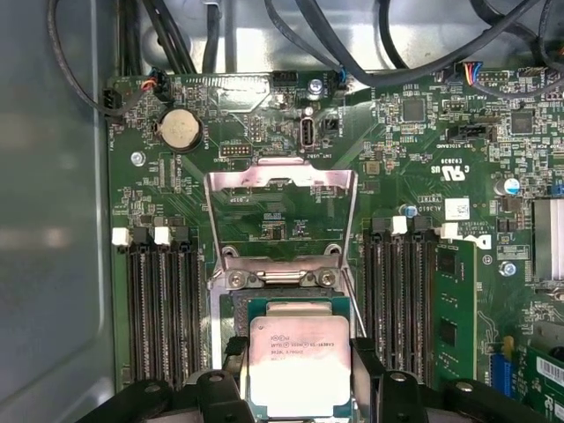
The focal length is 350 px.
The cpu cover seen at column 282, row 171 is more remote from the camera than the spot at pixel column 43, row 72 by 0.04 meters.
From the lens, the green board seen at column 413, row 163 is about 0.18 meters away.
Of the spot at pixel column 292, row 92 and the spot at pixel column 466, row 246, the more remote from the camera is the spot at pixel column 292, row 92.
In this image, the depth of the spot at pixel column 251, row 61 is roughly 0.20 meters.
